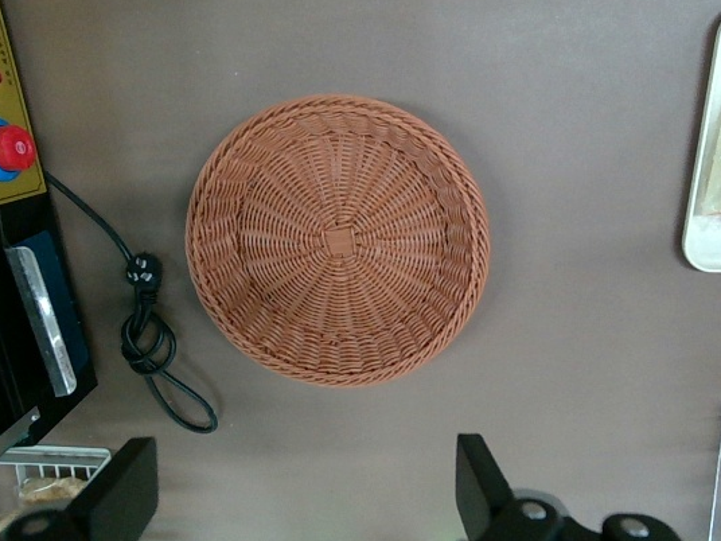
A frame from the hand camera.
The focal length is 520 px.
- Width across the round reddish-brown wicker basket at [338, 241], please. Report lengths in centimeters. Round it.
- Approximately 29 centimeters.
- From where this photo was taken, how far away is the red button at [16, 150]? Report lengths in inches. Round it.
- The depth is 19 inches.
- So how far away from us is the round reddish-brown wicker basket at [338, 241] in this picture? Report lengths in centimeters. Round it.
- Close to 54 centimeters.
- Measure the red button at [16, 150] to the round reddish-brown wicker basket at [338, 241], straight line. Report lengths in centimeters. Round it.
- Around 31 centimeters.
